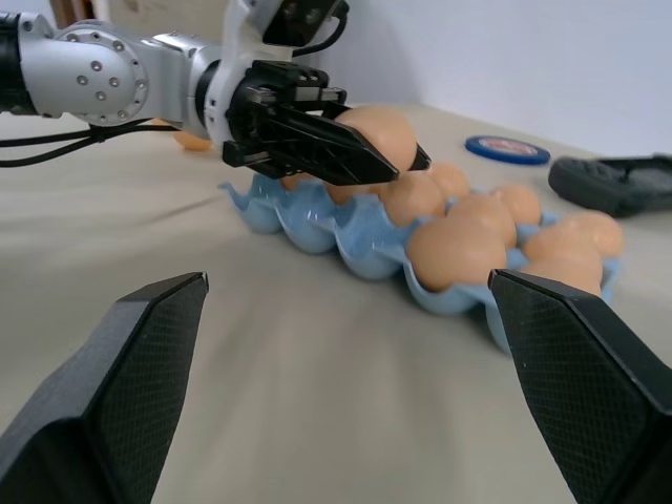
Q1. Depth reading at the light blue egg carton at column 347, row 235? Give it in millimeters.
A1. 242 mm

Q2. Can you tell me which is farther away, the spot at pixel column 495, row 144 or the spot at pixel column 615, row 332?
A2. the spot at pixel column 495, row 144

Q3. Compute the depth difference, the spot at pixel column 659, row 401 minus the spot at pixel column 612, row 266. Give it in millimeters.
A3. -174 mm

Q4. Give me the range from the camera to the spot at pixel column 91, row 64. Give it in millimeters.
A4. 236 mm

